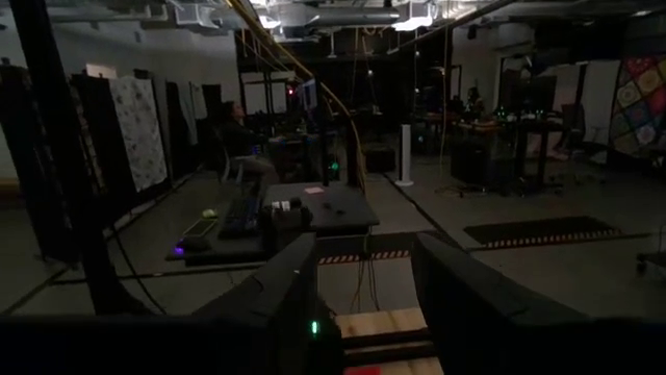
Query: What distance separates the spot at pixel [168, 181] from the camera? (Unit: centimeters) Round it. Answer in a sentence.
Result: The spot at pixel [168, 181] is at a depth of 515 centimeters.
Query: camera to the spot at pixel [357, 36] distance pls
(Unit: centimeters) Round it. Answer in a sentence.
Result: The spot at pixel [357, 36] is at a depth of 557 centimeters.
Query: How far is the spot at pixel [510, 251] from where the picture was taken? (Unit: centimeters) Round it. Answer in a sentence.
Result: The camera is separated from the spot at pixel [510, 251] by 307 centimeters.
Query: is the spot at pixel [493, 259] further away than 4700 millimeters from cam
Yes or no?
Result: No.
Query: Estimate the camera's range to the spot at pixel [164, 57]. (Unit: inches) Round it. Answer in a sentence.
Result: The spot at pixel [164, 57] has a depth from the camera of 211 inches.
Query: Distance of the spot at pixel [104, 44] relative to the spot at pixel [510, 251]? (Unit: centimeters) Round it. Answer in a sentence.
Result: The 3D distance between the spot at pixel [510, 251] and the spot at pixel [104, 44] comes to 588 centimeters.
